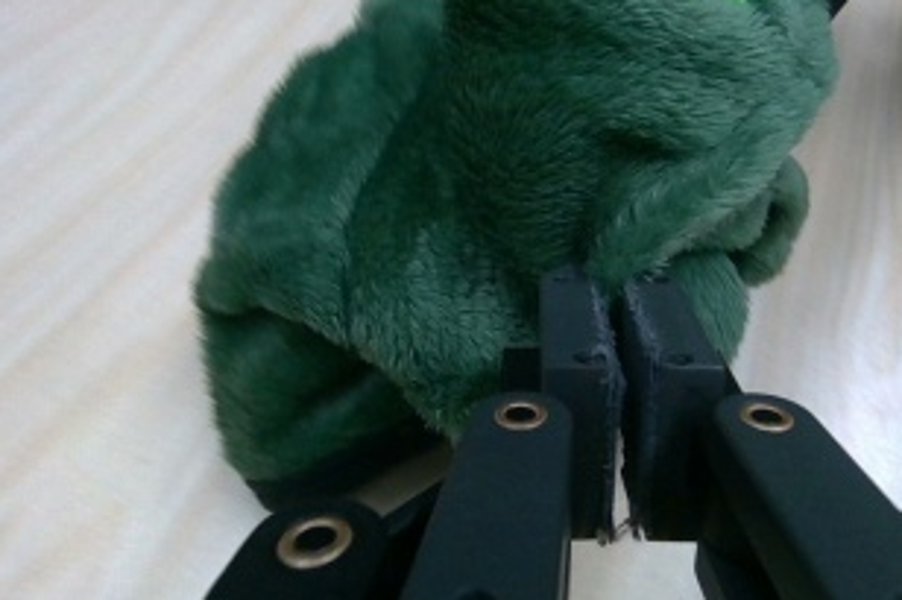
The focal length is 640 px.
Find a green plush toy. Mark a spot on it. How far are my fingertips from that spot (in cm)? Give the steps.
Where the fingertips would meet: at (601, 317), depth: about 11.4 cm
Green plush toy: at (543, 171), depth: about 11.2 cm
Ahead = object depth - fingertip depth = 11.2 - 11.4 = -0.2 cm
Right of the fingertips: about -1.0 cm
Down from the fingertips: about -2.6 cm
Straight-line distance = sqrt(ahead^2 + right^2 + down^2) = sqrt((-0.2)^2 + (-1.0)^2 + (-2.6)^2) = 2.8 cm
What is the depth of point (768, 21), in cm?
10.9
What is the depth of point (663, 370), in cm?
7.6
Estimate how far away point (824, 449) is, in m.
0.066
